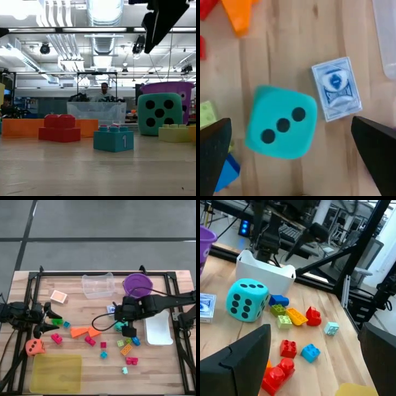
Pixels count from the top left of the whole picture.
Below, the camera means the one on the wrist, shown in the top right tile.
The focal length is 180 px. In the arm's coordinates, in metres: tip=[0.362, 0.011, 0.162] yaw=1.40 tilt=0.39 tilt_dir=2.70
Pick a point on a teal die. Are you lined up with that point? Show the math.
Teal die: at (281, 129)
Spot straight below the gripper: (278, 114)
Offset right in the image ≈ 0.003 m
Offset up in the image ≈ -0.018 m
Image right, in the arm's axes = (cos(yaw), sin(yaw)) = (cos(1.40), sin(1.40)) = (0.170, 0.985)
Image up, in the arm's axes = (-sin(yaw), cos(yaw)) = (-0.985, 0.170)
Move = offset right × image right + offset up × image up = 0.003 × (0.170, 0.985) + (-0.018) × (-0.985, 0.170) = (0.018, 0.000) m
Target = tip + move = (0.362, 0.011) + (0.018, 0.000) = (0.380, 0.011) m
Length of the move = √(0.018² + 0.000²) = 0.018 m
Lined up (within 0.02 m)? 0.018 < 0.02, so yes
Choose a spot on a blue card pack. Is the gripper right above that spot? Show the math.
Blue card pack: at (337, 88)
Spot straight below the gripper: (278, 114)
Offset right in the image ≈ 0.102 m
Offset up in the image ≈ 0.036 m
Image right, in the arm's axes = (cos(yaw), sin(yaw)) = (cos(1.40), sin(1.40)) = (0.170, 0.985)
Image up, in the arm's axes = (-sin(yaw), cos(yaw)) = (-0.985, 0.170)
Move = offset right × image right + offset up × image up = 0.102 × (0.170, 0.985) + 0.036 × (-0.985, 0.170) = (-0.018, 0.107) m
Target = tip + move = (0.362, 0.011) + (-0.018, 0.107) = (0.344, 0.118) m
Length of the move = √((-0.018)² + 0.107²) = 0.109 m
Lined up (within 0.02 m)? 0.109 ≥ 0.02, so no
